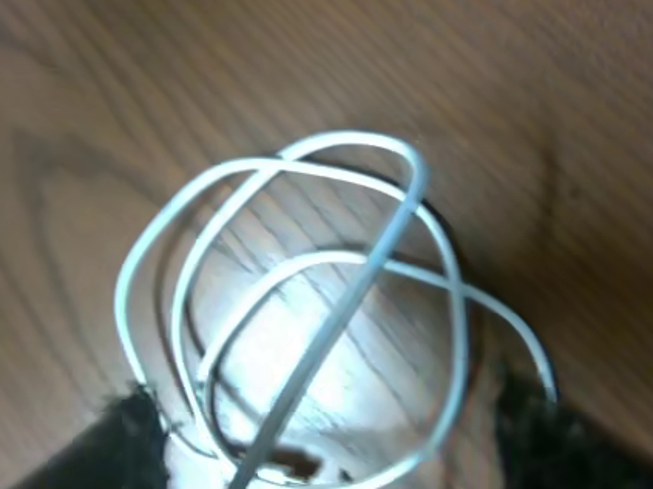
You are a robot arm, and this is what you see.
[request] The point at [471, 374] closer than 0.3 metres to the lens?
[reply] yep
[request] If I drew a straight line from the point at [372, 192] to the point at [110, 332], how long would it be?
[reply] It's about 0.110 metres.
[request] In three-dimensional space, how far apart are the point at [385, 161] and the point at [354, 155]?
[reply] Close to 0.010 metres.
